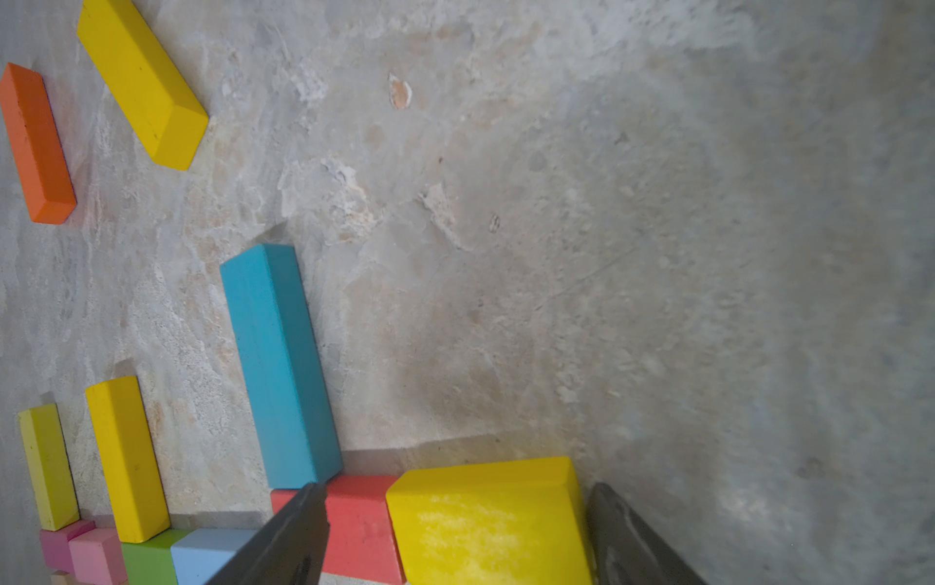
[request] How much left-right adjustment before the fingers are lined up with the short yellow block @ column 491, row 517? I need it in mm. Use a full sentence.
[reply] Taken left-right from the claw, the short yellow block @ column 491, row 517 is located 10 millimetres right.
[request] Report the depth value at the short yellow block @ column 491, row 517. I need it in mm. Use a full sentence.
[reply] Along the camera's viewing axis, the short yellow block @ column 491, row 517 is 95 millimetres out.
